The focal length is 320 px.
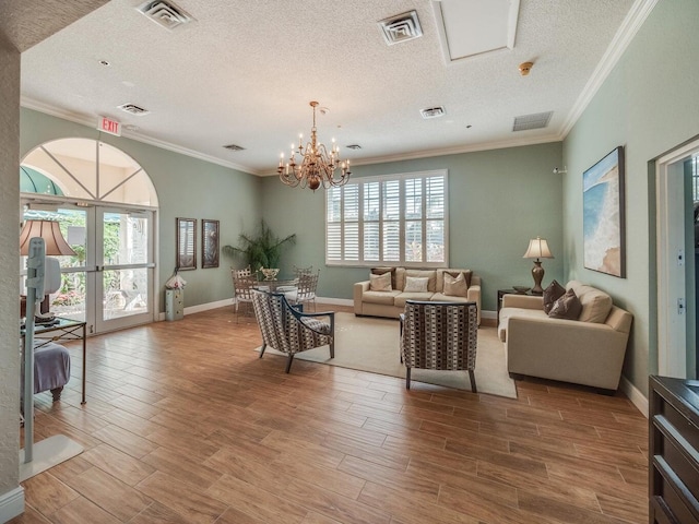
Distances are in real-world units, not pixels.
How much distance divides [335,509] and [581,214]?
4715 mm

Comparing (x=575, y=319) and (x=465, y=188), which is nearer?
(x=575, y=319)

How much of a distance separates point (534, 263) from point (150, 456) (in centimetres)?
624

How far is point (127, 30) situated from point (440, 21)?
2774mm

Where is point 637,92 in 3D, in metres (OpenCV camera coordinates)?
(2.49, -1.47, 2.74)

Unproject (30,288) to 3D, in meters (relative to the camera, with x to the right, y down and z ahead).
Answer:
(-2.03, 0.17, 2.01)

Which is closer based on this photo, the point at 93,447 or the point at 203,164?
the point at 93,447

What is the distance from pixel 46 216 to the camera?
4453 mm

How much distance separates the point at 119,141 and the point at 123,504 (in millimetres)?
5557

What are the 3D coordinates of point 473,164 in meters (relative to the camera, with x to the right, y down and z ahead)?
(2.47, -1.95, 6.30)

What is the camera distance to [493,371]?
139 inches

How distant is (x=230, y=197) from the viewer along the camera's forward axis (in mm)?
7543

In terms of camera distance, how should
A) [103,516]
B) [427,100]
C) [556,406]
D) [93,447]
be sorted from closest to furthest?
[103,516], [93,447], [556,406], [427,100]

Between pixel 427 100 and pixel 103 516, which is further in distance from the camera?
pixel 427 100

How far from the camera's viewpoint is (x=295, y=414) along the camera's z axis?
2.65m

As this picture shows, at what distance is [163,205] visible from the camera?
6.00m

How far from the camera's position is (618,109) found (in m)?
3.13

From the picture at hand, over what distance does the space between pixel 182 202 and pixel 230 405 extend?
4951 millimetres

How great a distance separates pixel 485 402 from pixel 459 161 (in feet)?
16.4

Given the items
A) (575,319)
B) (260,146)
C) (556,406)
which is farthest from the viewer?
(260,146)

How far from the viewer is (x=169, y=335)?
4988 millimetres

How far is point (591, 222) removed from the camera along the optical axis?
3910 millimetres

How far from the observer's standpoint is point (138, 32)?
9.37 feet
